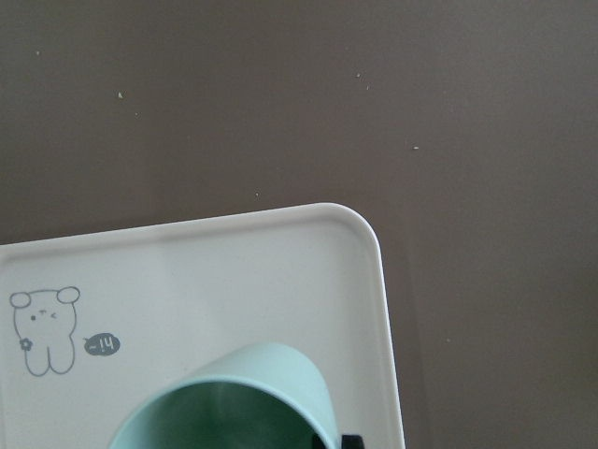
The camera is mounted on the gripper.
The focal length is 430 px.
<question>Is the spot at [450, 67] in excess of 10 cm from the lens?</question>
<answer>Yes</answer>
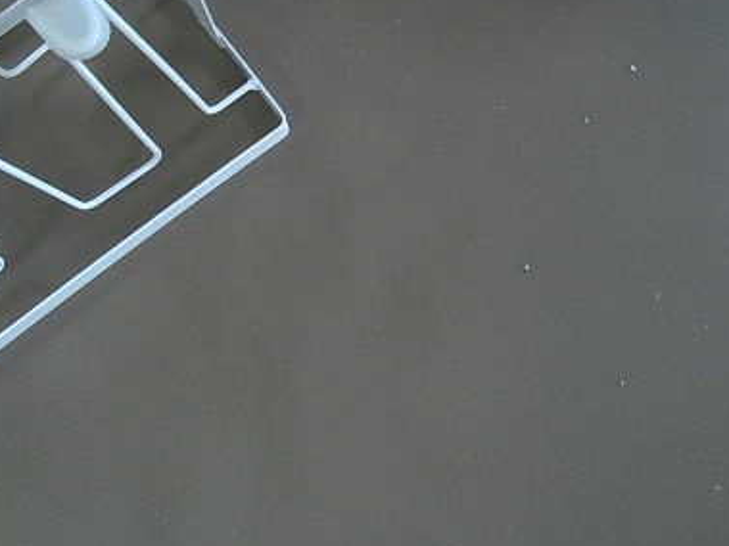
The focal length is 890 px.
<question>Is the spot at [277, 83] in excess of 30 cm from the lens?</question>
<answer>Yes</answer>
